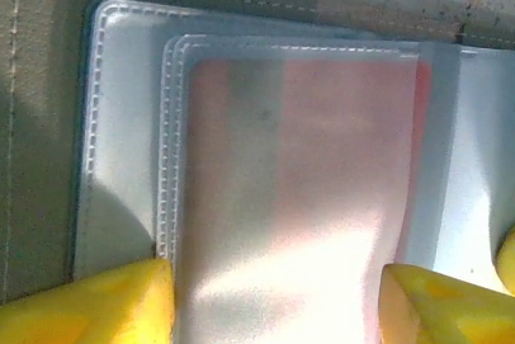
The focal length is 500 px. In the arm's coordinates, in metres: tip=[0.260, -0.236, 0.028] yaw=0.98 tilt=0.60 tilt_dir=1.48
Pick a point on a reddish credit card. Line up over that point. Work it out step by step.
Reddish credit card: pixel (306, 146)
Going straight down, the gripper lands at: (253, 269)
Error right in the picture ≈ 0.012 m
Error up in the picture ≈ 0.024 m
Picture right, in the arm's axes = (cos(yaw), sin(yaw)) = (cos(0.98), sin(0.98)) = (0.557, 0.830)
Picture up, in the arm's axes = (-sin(yaw), cos(yaw)) = (-0.830, 0.557)
Move = error right × picture right + error up × picture up = 0.012 × (0.557, 0.830) + 0.024 × (-0.830, 0.557) = (-0.013, 0.023) m
Goal = tip + move = (0.260, -0.236) + (-0.013, 0.023) = (0.247, -0.213) m
Distance to move = √((-0.013)² + 0.023²) = 0.026 m
Lined up before the move (within 0.02 m)? 0.026 ≥ 0.02, so no
